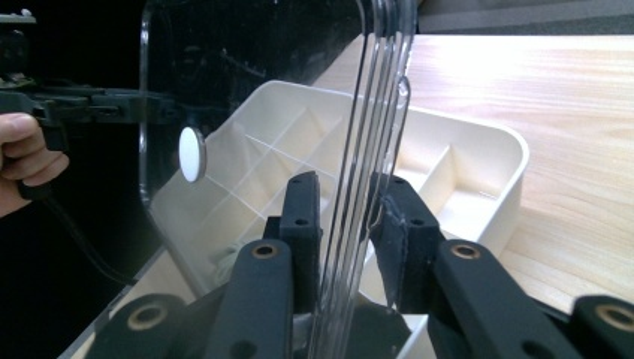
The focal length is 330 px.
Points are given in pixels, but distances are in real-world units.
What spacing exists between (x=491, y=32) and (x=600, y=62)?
1.269 m

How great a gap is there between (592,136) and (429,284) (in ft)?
0.846

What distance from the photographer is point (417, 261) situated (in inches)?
2.99

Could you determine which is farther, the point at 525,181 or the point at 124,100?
the point at 124,100

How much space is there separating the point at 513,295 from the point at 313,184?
2.23 inches

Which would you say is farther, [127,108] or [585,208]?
[127,108]

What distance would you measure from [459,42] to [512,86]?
0.103 metres

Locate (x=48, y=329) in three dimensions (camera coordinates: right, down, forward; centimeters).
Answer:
(-91.4, 51.5, 110.3)

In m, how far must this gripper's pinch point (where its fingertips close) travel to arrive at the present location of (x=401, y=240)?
0.038

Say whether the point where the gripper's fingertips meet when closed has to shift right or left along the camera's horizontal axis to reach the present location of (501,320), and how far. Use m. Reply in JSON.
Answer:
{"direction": "right", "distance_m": 0.020}

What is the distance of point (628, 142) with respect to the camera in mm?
233

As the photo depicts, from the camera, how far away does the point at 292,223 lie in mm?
77

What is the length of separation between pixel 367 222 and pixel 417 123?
0.179 meters

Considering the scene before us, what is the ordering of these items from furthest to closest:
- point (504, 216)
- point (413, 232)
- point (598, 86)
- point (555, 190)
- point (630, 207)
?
point (598, 86) → point (555, 190) → point (630, 207) → point (504, 216) → point (413, 232)

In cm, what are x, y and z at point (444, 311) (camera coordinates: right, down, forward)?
(2.7, 2.8, 6.8)

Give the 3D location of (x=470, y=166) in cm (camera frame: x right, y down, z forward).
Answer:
(11.5, -1.0, 24.1)

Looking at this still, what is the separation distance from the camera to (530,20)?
127.6cm

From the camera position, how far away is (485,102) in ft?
1.029

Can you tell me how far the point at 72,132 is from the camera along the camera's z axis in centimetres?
29.1

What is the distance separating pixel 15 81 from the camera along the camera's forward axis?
0.275 m

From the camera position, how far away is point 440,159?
0.237 metres

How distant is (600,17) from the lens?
1.124m

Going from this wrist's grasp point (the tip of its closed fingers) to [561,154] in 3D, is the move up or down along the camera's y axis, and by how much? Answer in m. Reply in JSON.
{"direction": "up", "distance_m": 0.027}

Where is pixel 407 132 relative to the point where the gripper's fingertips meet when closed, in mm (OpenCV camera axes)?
(66, -47, 153)

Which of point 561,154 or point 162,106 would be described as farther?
point 162,106

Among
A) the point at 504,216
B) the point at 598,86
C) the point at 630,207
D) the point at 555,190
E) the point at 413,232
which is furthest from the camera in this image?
the point at 598,86

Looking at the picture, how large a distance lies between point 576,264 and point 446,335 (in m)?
0.198
